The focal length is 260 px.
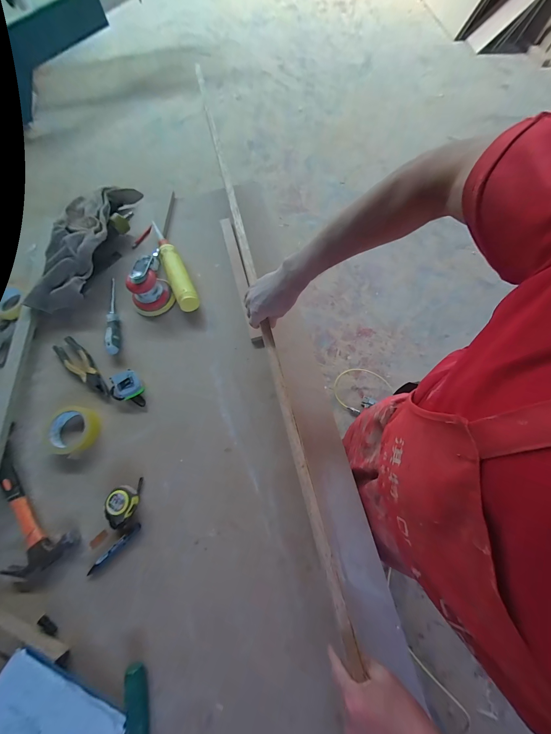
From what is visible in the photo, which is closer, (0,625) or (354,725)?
(354,725)

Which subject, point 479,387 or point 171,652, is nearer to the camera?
point 479,387

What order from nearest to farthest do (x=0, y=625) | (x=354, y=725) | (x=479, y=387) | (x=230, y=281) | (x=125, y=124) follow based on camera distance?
(x=479, y=387) < (x=354, y=725) < (x=0, y=625) < (x=230, y=281) < (x=125, y=124)

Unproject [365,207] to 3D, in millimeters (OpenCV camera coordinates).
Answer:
(114, -203, 331)

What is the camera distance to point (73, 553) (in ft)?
1.604

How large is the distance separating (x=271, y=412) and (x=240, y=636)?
15.48 inches

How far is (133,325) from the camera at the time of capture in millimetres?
668

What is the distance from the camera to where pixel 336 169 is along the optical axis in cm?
214.6

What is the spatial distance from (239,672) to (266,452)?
1.157 feet

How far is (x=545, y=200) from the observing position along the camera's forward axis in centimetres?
17.9

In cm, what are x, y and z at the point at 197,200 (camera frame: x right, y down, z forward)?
(-24.6, -52.6, 82.1)

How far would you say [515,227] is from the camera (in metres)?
0.202

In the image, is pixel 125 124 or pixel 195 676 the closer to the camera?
pixel 195 676

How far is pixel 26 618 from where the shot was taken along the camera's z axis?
443 mm

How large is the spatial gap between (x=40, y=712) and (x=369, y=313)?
1.724m

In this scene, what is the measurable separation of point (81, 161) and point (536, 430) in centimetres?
280.2

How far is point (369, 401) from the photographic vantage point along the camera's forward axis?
1357 mm

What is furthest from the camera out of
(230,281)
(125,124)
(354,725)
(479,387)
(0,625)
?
(125,124)

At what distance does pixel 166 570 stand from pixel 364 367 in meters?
1.234

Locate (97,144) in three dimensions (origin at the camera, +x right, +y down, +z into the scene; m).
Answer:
(-1.299, -1.620, 1.895)

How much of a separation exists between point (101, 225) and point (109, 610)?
2.778 ft

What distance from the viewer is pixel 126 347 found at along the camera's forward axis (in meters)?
0.653

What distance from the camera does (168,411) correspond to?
60.0 centimetres
